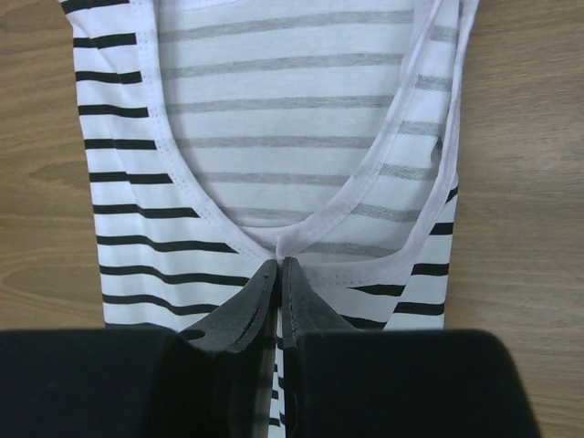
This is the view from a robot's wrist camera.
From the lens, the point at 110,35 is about 180 millimetres away.
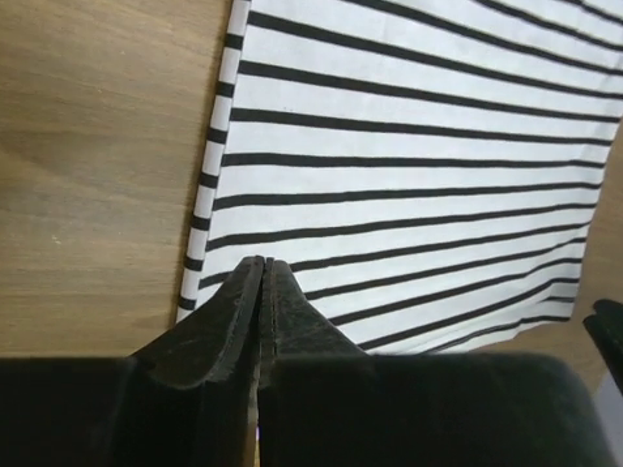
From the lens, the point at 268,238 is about 246 millimetres away.
